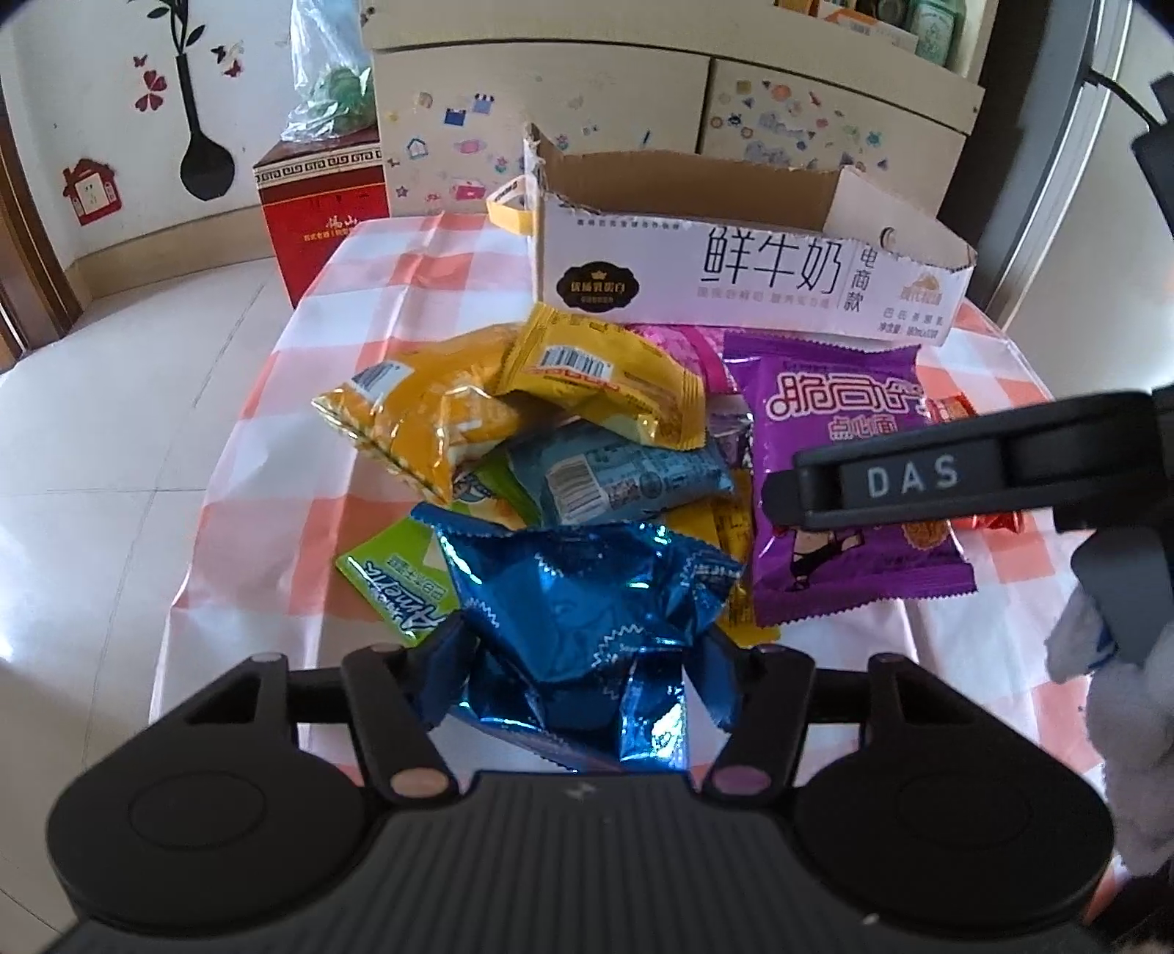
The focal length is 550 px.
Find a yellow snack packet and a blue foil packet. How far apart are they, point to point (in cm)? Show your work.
Yellow snack packet: pixel (588, 365), depth ≈ 20.6 cm
Blue foil packet: pixel (580, 472), depth ≈ 20.8 cm
Offset in the image plane ≈ 4.1 cm
Depth offset = 20.8 - 20.6 = 0.2 cm
Total distance = √(offset in the image plane² + depth offset²) = √(4.1² + 0.2²) = 4.1 cm
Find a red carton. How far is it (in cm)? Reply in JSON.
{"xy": [315, 190], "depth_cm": 53.3}
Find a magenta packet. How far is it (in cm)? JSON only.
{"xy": [808, 392], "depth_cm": 19.2}
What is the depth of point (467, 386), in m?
0.193
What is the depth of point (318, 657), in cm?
17.8
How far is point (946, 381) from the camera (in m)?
0.307
